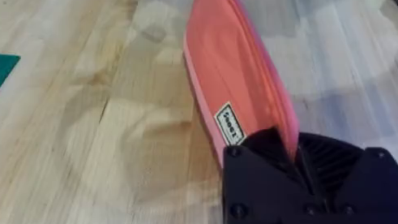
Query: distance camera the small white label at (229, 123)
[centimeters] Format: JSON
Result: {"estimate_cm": 21.5}
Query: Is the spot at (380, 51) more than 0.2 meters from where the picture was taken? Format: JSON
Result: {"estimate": true}
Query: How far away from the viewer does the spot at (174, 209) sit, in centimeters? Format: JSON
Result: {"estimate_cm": 24.9}
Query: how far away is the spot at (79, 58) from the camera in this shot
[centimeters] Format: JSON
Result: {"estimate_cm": 35.2}
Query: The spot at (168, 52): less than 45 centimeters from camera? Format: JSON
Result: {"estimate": true}
